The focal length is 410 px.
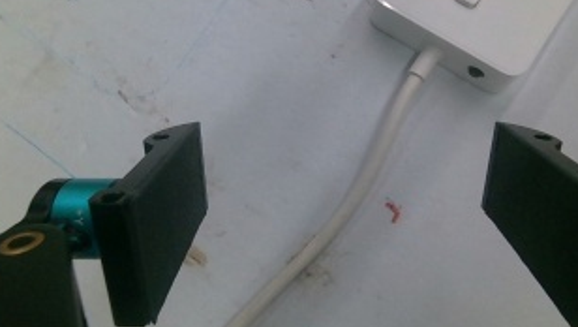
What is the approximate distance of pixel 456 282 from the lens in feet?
0.662

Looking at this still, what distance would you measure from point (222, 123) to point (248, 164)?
0.095ft

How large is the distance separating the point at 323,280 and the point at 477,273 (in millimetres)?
77

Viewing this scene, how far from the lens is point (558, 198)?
0.267 ft

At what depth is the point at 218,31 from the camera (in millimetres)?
243

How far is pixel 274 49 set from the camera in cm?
23.5

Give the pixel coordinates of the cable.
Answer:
[353, 202]

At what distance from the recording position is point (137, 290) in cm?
7.9

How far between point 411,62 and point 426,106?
26mm

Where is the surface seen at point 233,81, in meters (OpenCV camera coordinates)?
(-0.032, -0.048, 0.237)

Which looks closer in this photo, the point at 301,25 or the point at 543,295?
the point at 543,295

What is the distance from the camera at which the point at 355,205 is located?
0.213m

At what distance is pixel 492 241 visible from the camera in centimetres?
20.1

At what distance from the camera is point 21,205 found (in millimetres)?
250

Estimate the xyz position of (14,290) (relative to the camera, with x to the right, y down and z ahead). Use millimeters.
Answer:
(-38, 17, 58)

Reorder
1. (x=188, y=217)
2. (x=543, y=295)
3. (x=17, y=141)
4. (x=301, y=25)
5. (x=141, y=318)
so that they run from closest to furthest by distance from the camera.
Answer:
1. (x=141, y=318)
2. (x=188, y=217)
3. (x=543, y=295)
4. (x=301, y=25)
5. (x=17, y=141)

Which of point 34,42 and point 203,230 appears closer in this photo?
point 203,230

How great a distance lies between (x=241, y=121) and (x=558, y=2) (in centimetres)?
17.2
